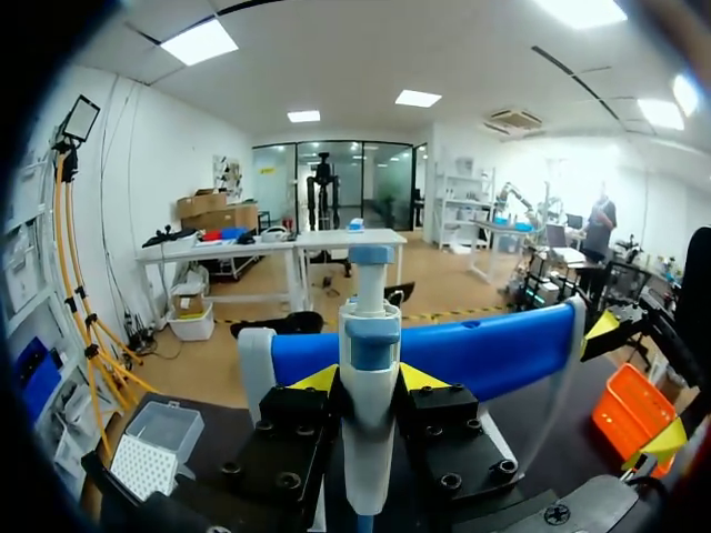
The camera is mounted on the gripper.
<question>How far away from the viewer does the spot at x=441, y=243 sit? Tell me briefly.</question>
<answer>Approximately 4.31 m.</answer>
<question>How far away from the viewer does the spot at x=530, y=162 sit? Tell me briefly.</question>
<answer>Approximately 4.03 m.</answer>
<question>How far away from the viewer does the spot at x=493, y=279 sit? Tell me briefly.</question>
<answer>Approximately 2.96 m.</answer>
<question>How far away from the viewer does the spot at x=262, y=352 sit? Tell me briefly.</question>
<answer>Approximately 0.12 m.</answer>
<question>How far away from the viewer does the spot at x=381, y=96 sit? Tell me briefly.</question>
<answer>Approximately 2.82 m.</answer>
<question>How far away from the viewer does the spot at x=446, y=170 sit? Tell me briefly.</question>
<answer>Approximately 4.00 m.</answer>
<question>Depth reading at the spot at x=257, y=191? Tell me briefly.</question>
<answer>Looks like 5.11 m.</answer>
